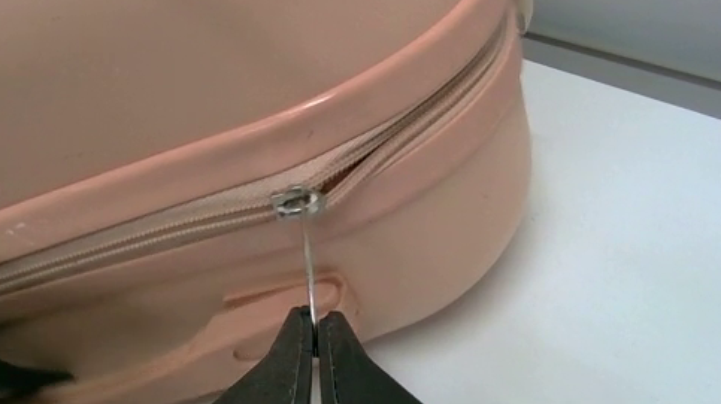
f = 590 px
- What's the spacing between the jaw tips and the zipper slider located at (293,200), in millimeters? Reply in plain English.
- The zipper slider located at (293,200) is located 36 mm from the end effector's fingertips.
